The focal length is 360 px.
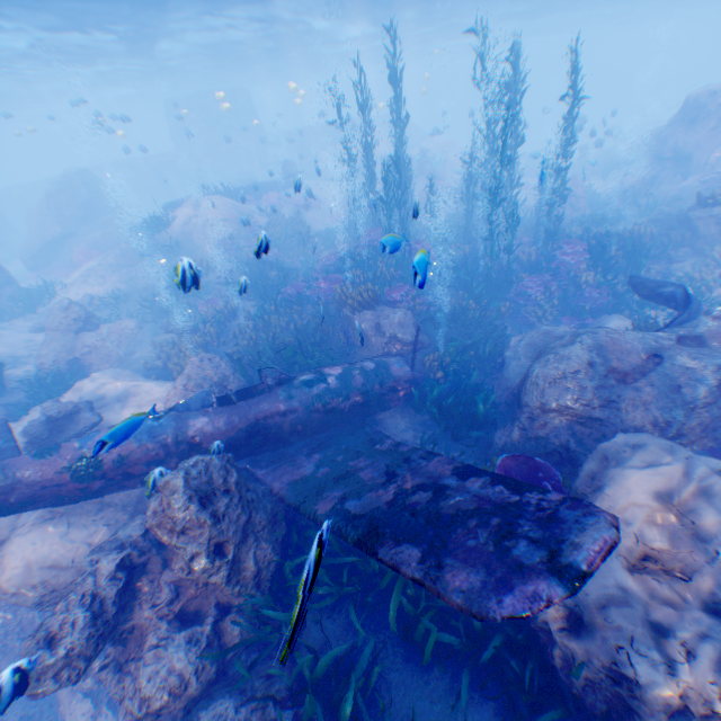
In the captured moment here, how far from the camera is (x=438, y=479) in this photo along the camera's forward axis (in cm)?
538

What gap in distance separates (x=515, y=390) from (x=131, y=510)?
8.21 meters

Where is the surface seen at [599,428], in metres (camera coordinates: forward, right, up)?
(6.60, 4.38, -1.25)

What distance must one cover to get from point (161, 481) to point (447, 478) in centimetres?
411

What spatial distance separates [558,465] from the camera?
6.93 m

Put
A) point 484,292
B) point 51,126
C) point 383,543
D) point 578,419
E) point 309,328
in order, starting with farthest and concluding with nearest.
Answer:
point 51,126
point 484,292
point 309,328
point 578,419
point 383,543

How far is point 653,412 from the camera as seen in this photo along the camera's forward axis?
6.57m

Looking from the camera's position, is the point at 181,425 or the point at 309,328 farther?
the point at 309,328

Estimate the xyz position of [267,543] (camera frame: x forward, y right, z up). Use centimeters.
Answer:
(582, -150, -296)

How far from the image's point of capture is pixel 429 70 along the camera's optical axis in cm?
6956

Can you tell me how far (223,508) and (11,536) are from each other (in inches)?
172

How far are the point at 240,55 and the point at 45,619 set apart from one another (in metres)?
43.6

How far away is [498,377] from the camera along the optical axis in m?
10.1

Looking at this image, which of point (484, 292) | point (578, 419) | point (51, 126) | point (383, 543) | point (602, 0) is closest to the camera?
point (383, 543)

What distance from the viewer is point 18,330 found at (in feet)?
51.7

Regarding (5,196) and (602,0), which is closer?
(602,0)

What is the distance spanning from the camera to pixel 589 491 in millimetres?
5113

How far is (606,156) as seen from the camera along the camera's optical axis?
102 ft

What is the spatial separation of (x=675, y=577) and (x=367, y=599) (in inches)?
151

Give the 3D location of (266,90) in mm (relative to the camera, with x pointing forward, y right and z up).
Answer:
(62156, -16219, 46520)

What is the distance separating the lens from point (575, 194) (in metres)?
20.4

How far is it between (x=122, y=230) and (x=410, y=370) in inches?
1039

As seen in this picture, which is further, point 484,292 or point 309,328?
point 484,292
